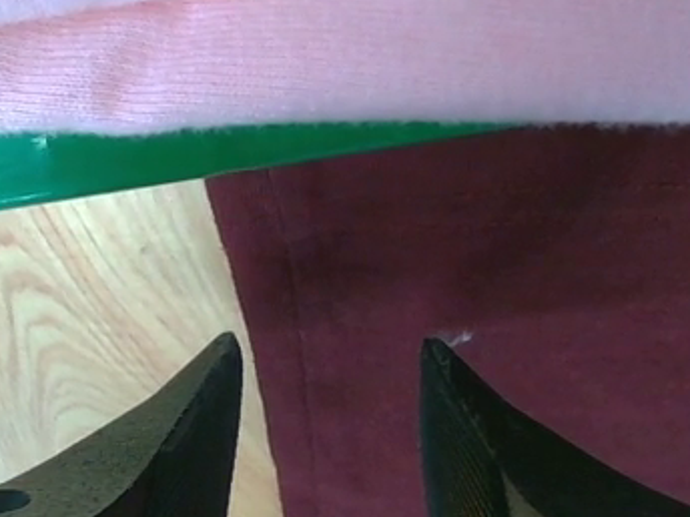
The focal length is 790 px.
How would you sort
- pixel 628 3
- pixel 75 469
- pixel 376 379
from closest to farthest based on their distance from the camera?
pixel 628 3 → pixel 75 469 → pixel 376 379

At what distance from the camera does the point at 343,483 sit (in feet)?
0.613

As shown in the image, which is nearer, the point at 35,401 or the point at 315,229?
the point at 315,229

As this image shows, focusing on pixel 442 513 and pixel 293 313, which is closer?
pixel 442 513

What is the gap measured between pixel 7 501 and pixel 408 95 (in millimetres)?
54

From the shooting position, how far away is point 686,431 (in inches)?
6.72

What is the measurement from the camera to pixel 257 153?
0.069 m

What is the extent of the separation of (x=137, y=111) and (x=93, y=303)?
4.26 inches

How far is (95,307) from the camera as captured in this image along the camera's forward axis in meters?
0.160

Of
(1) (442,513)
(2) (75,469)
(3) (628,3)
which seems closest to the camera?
(3) (628,3)

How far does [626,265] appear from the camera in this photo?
0.488 feet

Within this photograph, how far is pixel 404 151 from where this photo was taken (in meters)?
0.135

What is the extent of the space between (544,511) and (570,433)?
4.20 inches

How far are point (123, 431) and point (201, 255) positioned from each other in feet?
0.191

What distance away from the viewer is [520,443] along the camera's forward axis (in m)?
0.096

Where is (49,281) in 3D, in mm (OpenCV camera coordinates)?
(-60, 5, 156)

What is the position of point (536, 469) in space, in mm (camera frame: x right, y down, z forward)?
(21, 24, 87)

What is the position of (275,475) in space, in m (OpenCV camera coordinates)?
(-0.017, 0.052, 0.189)

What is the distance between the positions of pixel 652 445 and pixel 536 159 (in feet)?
0.256

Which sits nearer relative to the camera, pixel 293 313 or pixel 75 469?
pixel 75 469

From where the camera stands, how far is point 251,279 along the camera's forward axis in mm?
152

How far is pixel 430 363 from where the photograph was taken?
135mm
